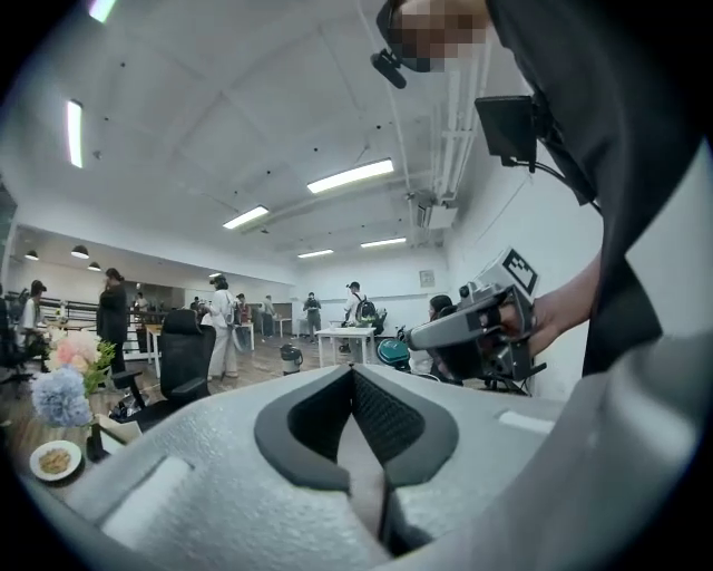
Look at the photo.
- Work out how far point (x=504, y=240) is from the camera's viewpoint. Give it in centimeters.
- Approximately 173.7 centimeters.
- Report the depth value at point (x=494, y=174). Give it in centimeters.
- Approximately 162.1 centimeters.
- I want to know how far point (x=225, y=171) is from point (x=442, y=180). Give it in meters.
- Approximately 4.011 meters.
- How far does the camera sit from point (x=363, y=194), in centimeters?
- Approximately 346.7 centimeters.
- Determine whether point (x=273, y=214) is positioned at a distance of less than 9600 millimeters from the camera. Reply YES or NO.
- YES.
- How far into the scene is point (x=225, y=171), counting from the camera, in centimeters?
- Approximately 250.0 centimeters.
